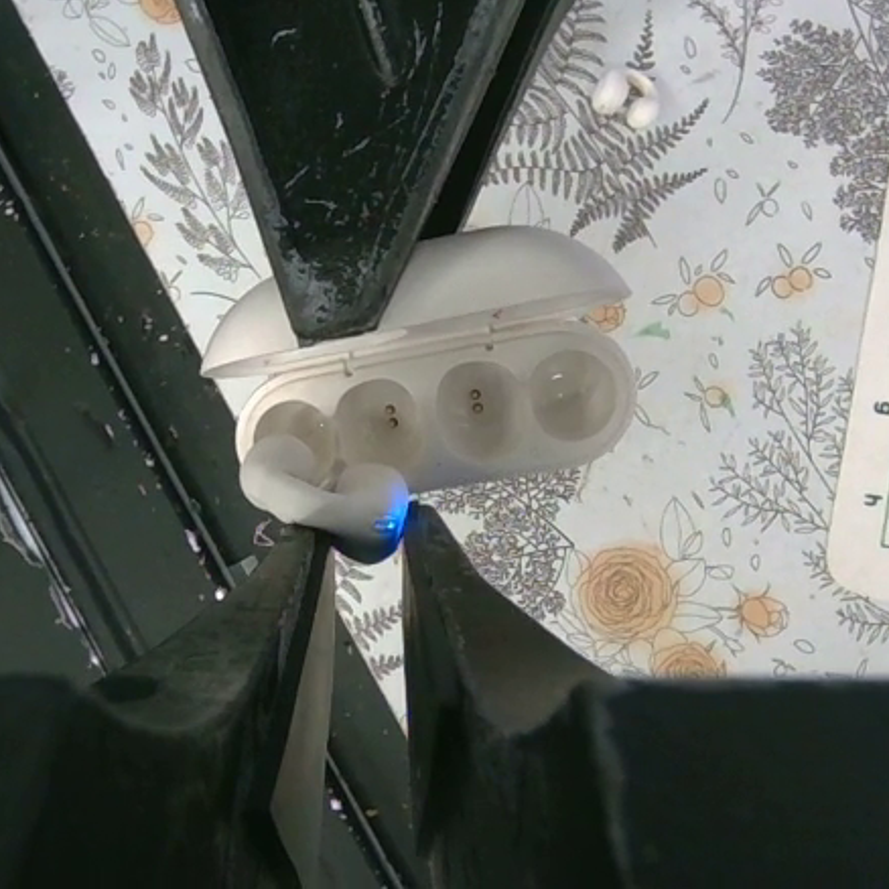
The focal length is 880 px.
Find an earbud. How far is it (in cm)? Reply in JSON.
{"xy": [360, 508], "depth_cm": 13.5}
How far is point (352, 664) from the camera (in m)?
0.372
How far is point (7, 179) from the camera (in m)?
0.380
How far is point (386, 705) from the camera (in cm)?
37.2
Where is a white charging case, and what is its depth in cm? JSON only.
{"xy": [480, 392], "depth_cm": 13.6}
